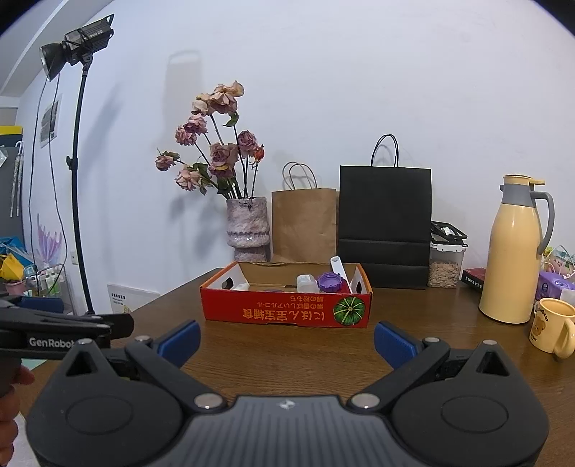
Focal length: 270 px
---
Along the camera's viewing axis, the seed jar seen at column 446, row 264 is 25.5 inches out.
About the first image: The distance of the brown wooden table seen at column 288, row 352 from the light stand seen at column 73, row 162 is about 36.9 inches.
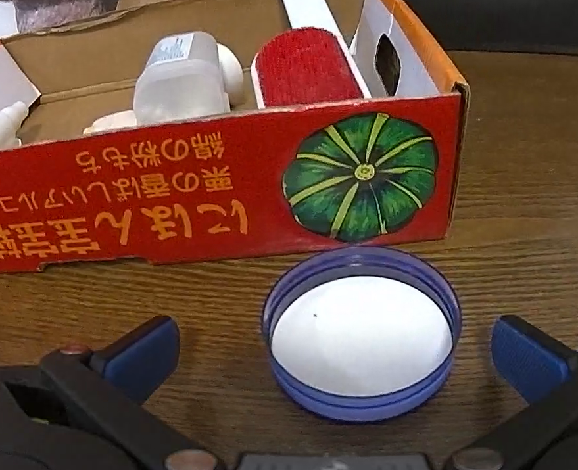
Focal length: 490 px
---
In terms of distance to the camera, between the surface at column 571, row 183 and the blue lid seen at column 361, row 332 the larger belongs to the surface at column 571, row 183.
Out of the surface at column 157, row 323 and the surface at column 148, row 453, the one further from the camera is the surface at column 157, row 323.
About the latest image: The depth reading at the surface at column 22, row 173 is 7.0 inches.
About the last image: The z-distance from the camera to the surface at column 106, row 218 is 7.7 inches.
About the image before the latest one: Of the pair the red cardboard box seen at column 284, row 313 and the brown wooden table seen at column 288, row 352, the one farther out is the red cardboard box.
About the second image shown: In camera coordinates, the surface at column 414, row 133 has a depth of 6.7 inches.
